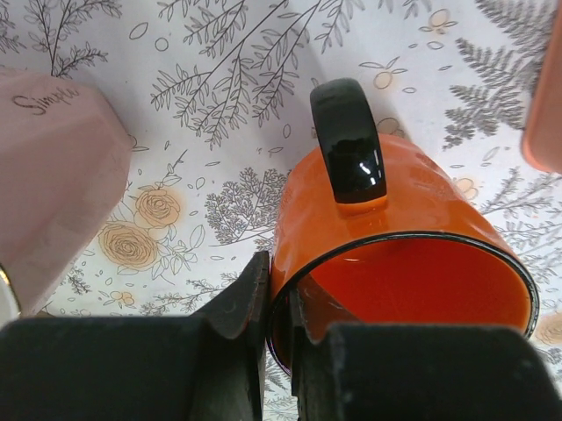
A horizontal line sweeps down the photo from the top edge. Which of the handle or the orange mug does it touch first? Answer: The handle
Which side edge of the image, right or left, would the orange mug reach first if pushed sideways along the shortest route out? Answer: Right
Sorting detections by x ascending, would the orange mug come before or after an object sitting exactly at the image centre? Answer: After
